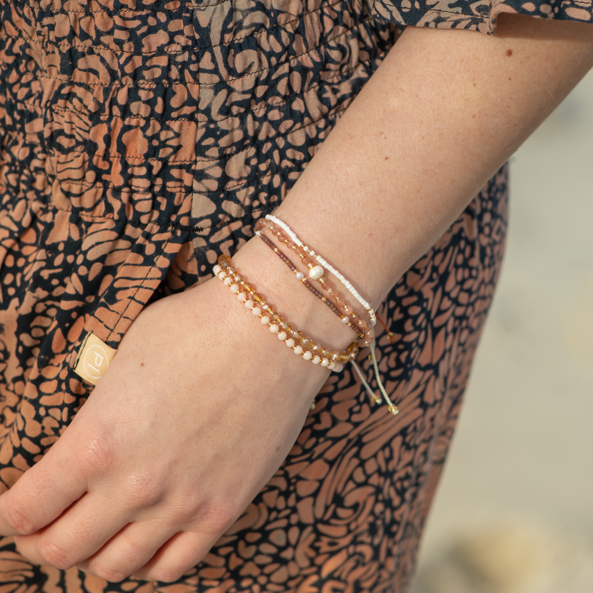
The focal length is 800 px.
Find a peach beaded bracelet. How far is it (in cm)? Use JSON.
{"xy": [279, 322], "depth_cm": 29.6}
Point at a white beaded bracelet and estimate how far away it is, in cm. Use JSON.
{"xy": [326, 265], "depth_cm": 29.7}
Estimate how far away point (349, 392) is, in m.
0.364
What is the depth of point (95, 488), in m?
0.308
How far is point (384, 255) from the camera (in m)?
0.303
